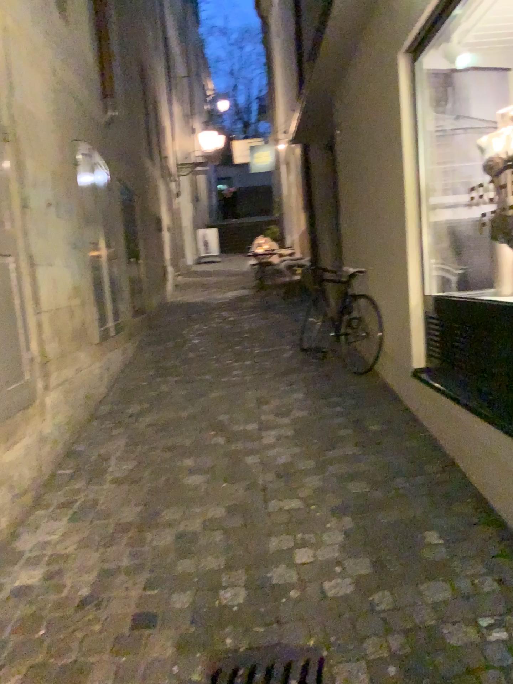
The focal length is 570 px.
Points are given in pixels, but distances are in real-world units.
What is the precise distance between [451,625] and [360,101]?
3690 mm

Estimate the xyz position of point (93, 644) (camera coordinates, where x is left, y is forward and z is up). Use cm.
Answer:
(53, 186, -102)

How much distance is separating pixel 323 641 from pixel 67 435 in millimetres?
2295

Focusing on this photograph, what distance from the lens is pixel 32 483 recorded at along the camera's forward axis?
2.91m

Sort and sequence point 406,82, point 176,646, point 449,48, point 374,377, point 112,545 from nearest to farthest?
point 176,646 → point 112,545 → point 449,48 → point 406,82 → point 374,377

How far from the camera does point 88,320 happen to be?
4492 millimetres

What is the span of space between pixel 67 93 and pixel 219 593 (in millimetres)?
3745

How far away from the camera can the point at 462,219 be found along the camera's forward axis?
3.49 meters

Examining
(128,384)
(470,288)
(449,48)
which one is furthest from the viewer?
(128,384)

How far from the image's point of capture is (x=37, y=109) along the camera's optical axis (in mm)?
3469

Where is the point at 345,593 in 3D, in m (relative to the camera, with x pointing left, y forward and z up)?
(-0.32, 2.03, -0.93)

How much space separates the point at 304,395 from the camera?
4262 millimetres

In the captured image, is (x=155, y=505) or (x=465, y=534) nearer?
(x=465, y=534)

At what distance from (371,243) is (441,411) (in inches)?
68.2

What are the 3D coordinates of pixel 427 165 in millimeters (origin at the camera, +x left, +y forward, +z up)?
(-1046, 3438, 1026)

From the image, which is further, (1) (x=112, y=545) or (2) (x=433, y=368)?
(2) (x=433, y=368)

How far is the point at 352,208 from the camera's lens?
481cm

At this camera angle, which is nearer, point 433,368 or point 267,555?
point 267,555

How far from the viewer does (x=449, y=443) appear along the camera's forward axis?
2.93 metres

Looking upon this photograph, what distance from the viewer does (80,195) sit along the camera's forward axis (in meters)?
4.48

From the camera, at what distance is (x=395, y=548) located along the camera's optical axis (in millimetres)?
2260

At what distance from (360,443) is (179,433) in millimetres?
1184

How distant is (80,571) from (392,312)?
102 inches
